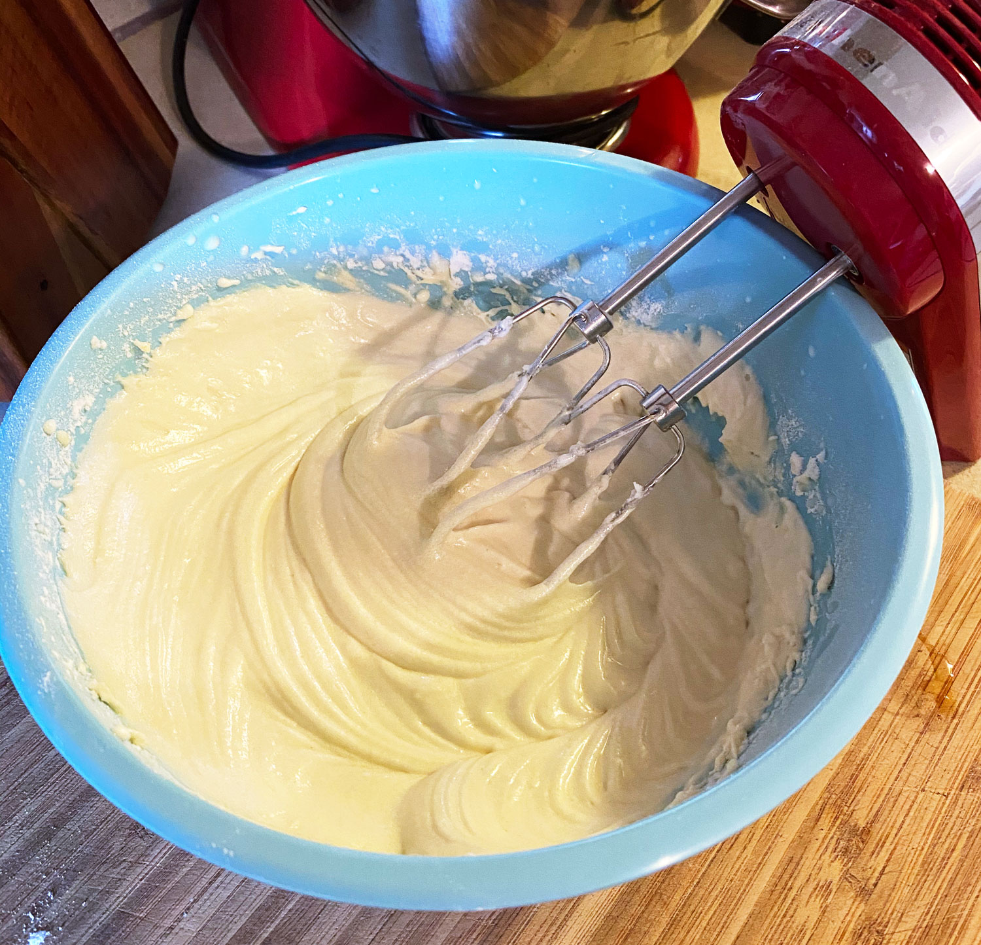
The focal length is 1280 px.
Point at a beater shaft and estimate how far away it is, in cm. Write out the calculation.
Pixel: (741, 343)
Endpoints: (653, 412), (847, 257)
Size in the image = √((847 − 653)² + (412 − 257)²) = 248 px
Real size ≈ 7.5 cm
Distance from the camera = focal length × real size ÷ size in the image = 1280 × 7.5 ÷ 248 = 38.7 cm
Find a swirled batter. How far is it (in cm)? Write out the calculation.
Pixel: (403, 627)
Endpoints: (68, 509), (792, 656)
Size in the image = √((792 − 68)² + (656 − 509)²) = 739 px
Real size ≈ 25.2 cm
Distance from the camera = focal length × real size ÷ size in the image = 1280 × 25.2 ÷ 739 = 43.6 cm
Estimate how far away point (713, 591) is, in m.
0.44
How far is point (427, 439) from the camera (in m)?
0.46
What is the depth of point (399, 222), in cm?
45.2
